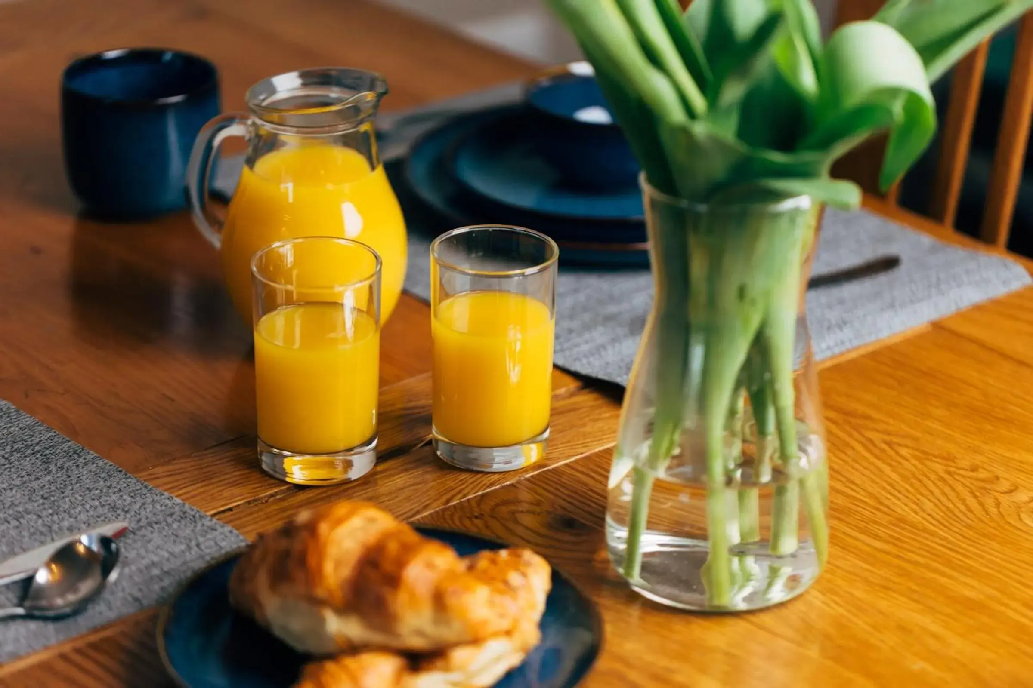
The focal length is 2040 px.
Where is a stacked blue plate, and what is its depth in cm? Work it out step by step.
Pixel: (537, 175)
Edges: (417, 140), (641, 204)
Size in the image = sqrt((641 - 417)^2 + (204 - 140)^2) = 233 px
Physical size ≈ 14.8 cm
Depth = focal length * physical size / size in the image = 2040 * 14.8 / 233 = 129.6 cm
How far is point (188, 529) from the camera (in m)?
0.966
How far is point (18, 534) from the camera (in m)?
0.957
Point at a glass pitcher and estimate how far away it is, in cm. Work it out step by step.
Pixel: (302, 174)
Edges: (244, 319), (345, 69)
Size in the image = sqrt((345 - 244)^2 + (319 - 69)^2) = 270 px
Physical size ≈ 14.7 cm
Depth = focal length * physical size / size in the image = 2040 * 14.7 / 270 = 111.1 cm
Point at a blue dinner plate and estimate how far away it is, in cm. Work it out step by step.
Pixel: (483, 210)
Edges: (410, 153), (648, 264)
Size in the image = sqrt((648 - 410)^2 + (264 - 153)^2) = 263 px
Physical size ≈ 16.4 cm
Depth = focal length * physical size / size in the image = 2040 * 16.4 / 263 = 127.2 cm
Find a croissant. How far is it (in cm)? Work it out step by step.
Pixel: (381, 585)
Edges: (233, 575), (545, 594)
Size in the image = sqrt((545 - 233)^2 + (594 - 575)^2) = 313 px
Physical size ≈ 13.0 cm
Depth = focal length * physical size / size in the image = 2040 * 13.0 / 313 = 84.7 cm
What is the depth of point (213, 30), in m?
1.621
